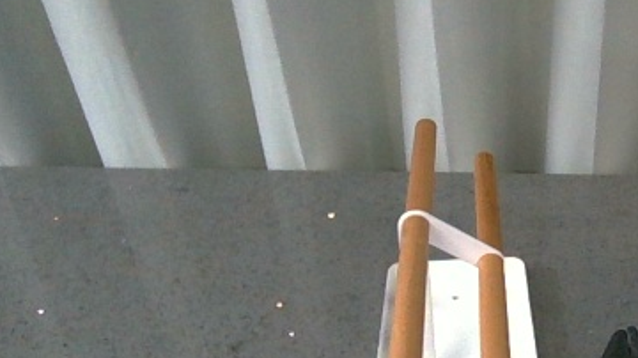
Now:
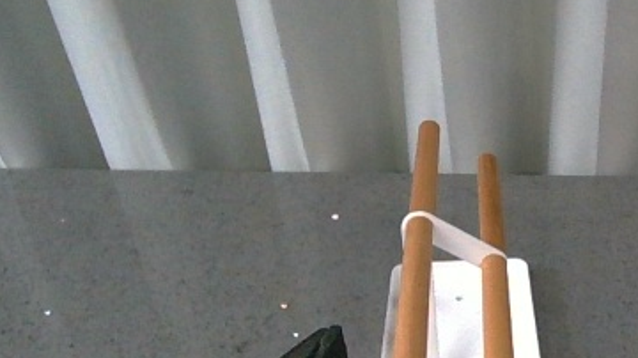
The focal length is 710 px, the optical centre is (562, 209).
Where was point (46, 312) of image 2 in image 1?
[40, 311]
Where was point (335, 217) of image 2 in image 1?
[332, 215]
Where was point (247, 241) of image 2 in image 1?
[242, 240]
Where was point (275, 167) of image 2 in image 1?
[271, 165]
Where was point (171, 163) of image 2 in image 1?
[166, 162]
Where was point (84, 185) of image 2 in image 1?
[78, 183]
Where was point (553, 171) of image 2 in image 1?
[551, 169]
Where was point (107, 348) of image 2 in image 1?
[101, 347]
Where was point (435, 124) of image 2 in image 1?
[431, 123]
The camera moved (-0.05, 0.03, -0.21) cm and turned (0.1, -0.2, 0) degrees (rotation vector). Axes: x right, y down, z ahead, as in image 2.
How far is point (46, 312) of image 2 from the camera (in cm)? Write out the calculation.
Match in image 1: (40, 311)
Lens distortion: too large to triangulate
Depth: about 51.7 cm
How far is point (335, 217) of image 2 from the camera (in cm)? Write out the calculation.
Match in image 1: (332, 215)
Lens distortion: small
Without the rotation = (332, 215) rotated by (-0.1, 0.2, 0) degrees = (335, 216)
Parallax in y = 216 - 217 = -1 px, too small to triangulate
Depth: about 64.4 cm
